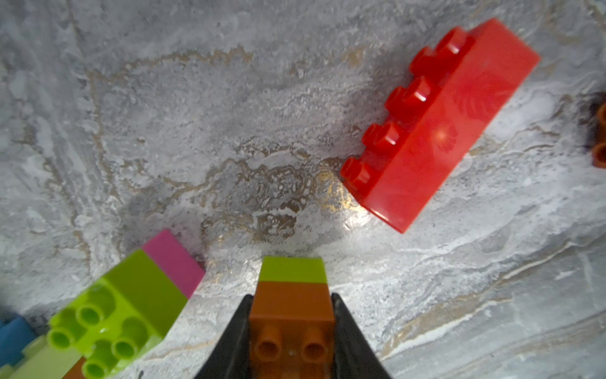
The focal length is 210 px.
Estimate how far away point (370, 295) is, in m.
0.113
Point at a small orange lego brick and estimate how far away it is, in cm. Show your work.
Position in the image: (291, 317)
Opposite edges: (250, 330), (333, 330)
Size in pixels = 333 - 250 = 83 px
Real size ≈ 2.9 cm
Distance from the camera = focal length × real size / size in pixels = 210 × 2.9 / 83 = 7.3 cm
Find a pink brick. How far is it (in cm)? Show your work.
Position in the image: (163, 248)
Opposite edges: (153, 237), (197, 285)
Size in pixels = √((197 - 153)² + (285 - 237)²) = 65 px
Real size ≈ 2.9 cm
Distance from the camera = focal length × real size / size in pixels = 210 × 2.9 / 65 = 9.4 cm
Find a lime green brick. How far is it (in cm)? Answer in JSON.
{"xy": [121, 316], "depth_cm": 7.5}
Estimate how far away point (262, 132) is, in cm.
9.4
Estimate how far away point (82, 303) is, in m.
0.069
